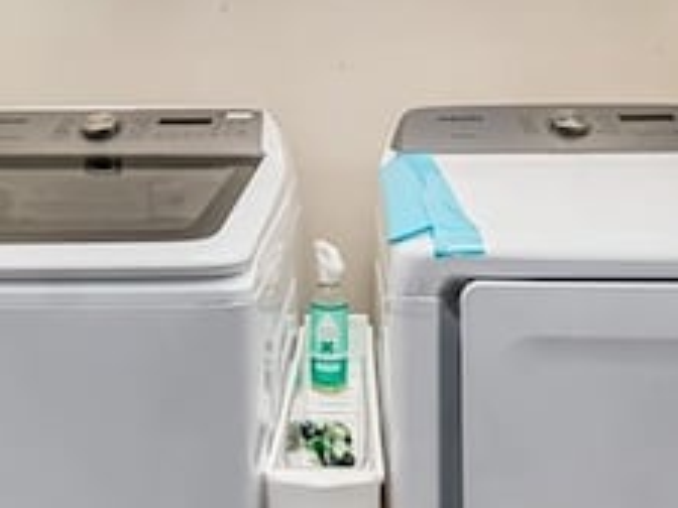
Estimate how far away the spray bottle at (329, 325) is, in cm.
119.8
